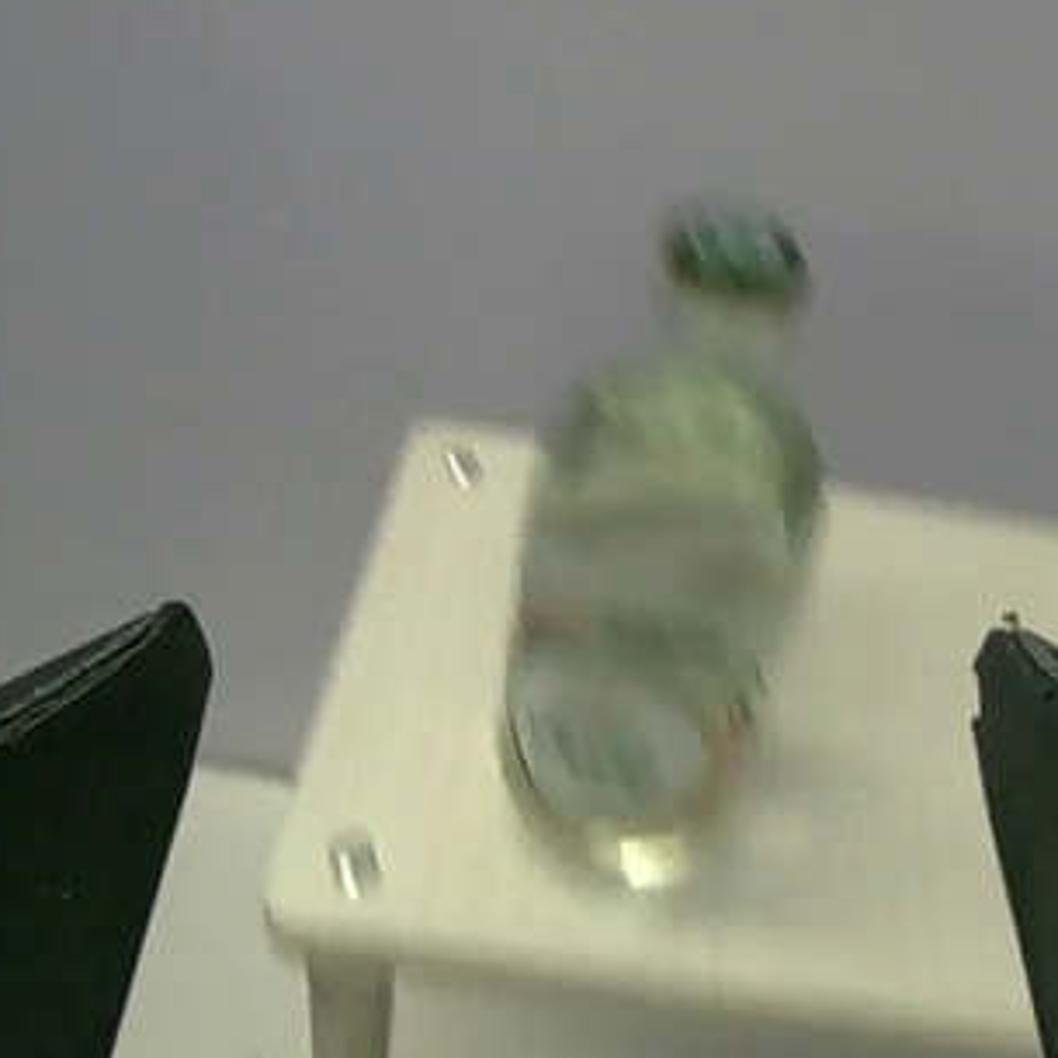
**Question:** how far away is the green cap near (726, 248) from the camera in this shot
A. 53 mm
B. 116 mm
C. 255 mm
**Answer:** C.

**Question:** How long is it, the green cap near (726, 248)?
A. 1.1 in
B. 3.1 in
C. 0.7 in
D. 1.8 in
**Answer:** A.

